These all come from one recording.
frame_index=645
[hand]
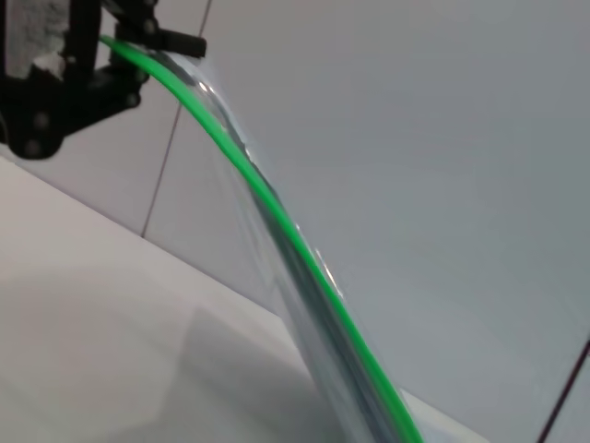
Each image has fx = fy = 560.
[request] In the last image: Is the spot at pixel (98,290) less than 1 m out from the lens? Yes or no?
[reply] Yes
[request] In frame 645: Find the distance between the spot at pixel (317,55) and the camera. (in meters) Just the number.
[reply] 0.461
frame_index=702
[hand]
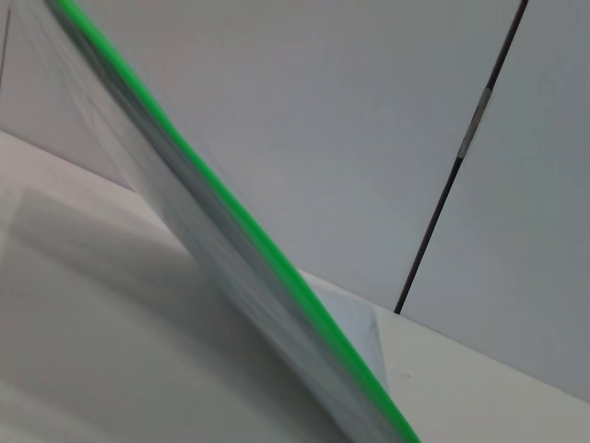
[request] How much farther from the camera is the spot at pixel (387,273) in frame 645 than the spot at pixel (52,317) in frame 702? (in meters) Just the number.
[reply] 0.151
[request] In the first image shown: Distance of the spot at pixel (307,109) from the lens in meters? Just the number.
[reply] 0.469
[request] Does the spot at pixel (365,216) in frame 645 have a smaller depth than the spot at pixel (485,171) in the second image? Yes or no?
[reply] No
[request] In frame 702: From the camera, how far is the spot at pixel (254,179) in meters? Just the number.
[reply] 0.424
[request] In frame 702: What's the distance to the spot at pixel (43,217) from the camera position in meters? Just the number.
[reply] 0.389
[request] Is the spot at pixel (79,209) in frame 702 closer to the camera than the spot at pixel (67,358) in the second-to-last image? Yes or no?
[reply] No
